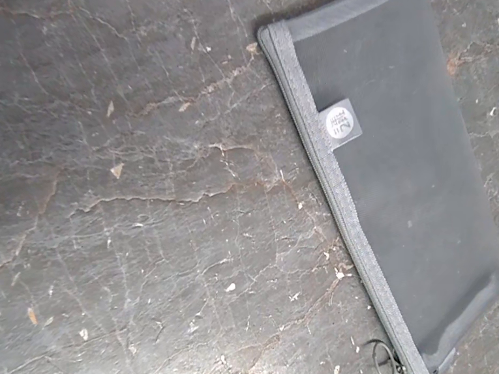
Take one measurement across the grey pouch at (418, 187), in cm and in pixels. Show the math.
Physical size ≈ 22.0 cm
Endpoints: (338, 0), (474, 318)
Size in the image = √((474 − 338)² + (318 − 0)²) = 346 px
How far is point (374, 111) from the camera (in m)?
0.26
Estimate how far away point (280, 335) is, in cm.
24.2
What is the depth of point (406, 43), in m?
0.27
